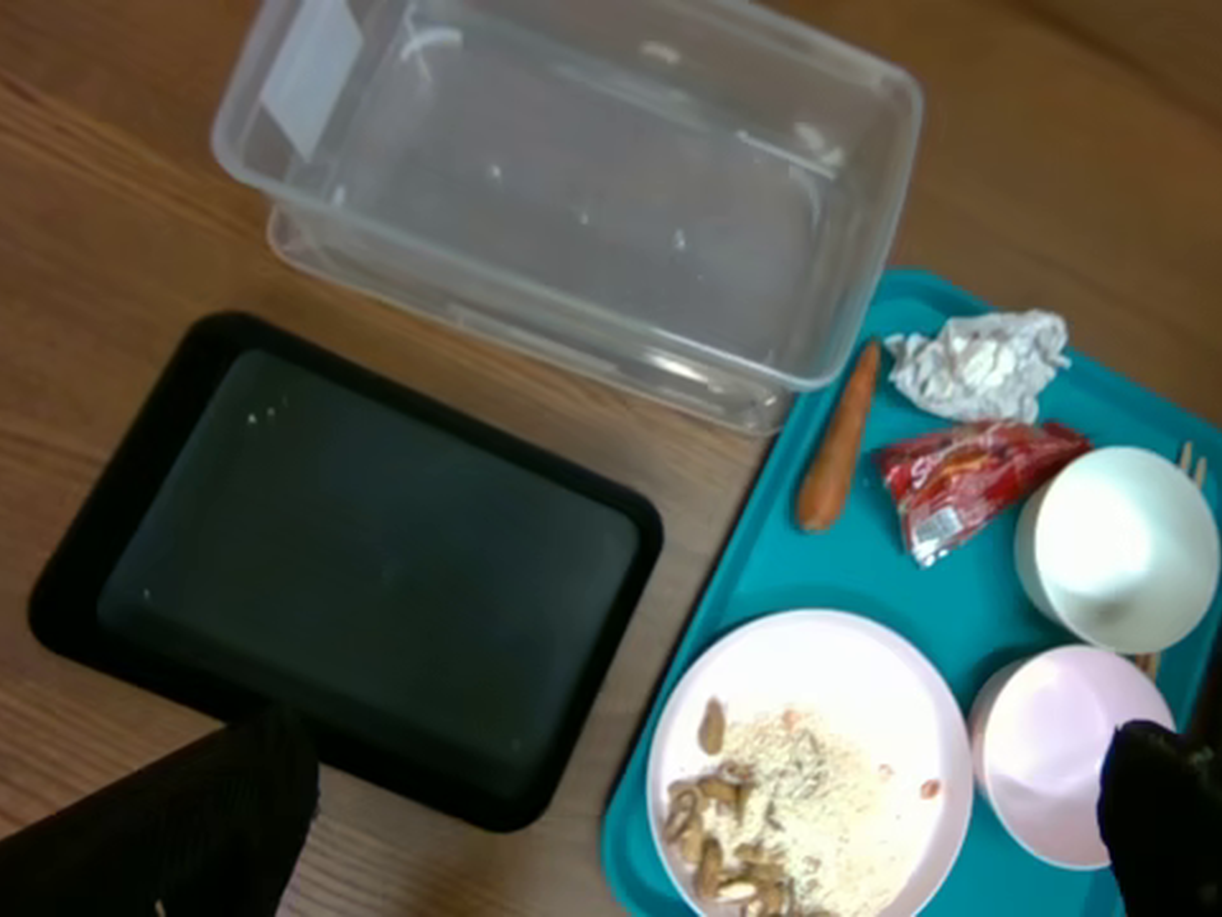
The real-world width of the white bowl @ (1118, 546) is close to 12cm.
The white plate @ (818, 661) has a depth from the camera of 48cm.
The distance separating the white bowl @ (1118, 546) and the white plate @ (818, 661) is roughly 19cm.
